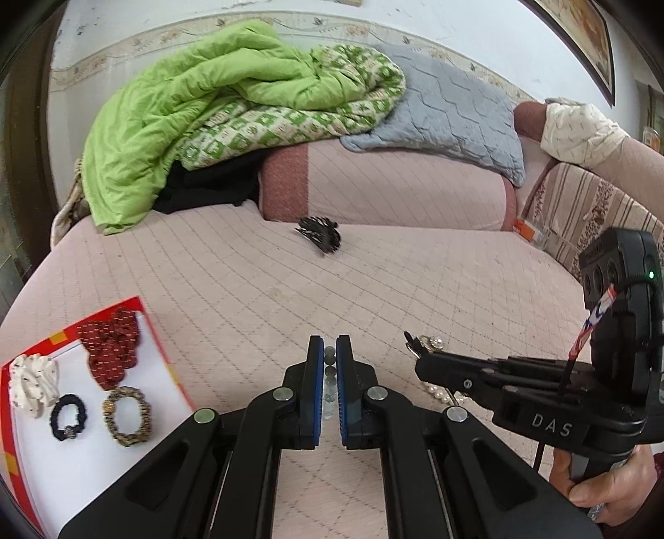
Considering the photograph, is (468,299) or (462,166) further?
(462,166)

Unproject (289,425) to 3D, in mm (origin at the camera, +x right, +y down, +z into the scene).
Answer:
(-13, 48, 71)

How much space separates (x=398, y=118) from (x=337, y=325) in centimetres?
49.9

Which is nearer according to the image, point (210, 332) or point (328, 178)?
point (210, 332)

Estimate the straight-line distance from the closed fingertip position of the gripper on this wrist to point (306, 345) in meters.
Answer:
0.150

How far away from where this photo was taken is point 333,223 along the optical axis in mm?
446

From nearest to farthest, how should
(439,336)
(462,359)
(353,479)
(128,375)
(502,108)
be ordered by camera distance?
(462,359) < (353,479) < (128,375) < (439,336) < (502,108)

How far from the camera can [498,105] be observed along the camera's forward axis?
0.584 meters

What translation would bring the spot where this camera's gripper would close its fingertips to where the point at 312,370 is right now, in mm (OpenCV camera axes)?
(-7, 1, -37)

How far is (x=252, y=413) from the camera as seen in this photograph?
6.9 centimetres

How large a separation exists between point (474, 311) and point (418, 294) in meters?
0.098

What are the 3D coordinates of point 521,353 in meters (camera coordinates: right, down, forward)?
(0.282, 0.112, 0.288)

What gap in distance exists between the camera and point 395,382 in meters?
0.246

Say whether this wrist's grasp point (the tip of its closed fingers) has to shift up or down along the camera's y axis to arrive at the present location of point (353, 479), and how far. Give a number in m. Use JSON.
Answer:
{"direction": "down", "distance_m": 0.130}

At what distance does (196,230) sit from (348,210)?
33.1cm

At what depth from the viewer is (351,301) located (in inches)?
13.46

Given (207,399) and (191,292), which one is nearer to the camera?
(207,399)

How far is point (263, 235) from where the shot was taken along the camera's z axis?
0.465 metres

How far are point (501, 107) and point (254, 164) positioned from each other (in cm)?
84.0

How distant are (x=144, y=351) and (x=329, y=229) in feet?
1.105

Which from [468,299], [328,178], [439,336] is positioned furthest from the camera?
[328,178]

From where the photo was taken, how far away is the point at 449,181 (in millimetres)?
594

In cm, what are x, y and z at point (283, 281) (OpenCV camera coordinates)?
(-6.7, 0.6, 36.0)

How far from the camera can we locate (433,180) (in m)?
0.582

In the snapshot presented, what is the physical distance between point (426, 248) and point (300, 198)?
289 millimetres

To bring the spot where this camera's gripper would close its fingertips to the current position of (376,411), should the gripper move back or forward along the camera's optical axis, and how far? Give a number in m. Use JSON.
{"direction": "back", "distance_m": 0.057}

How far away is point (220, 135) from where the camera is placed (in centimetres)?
44.8
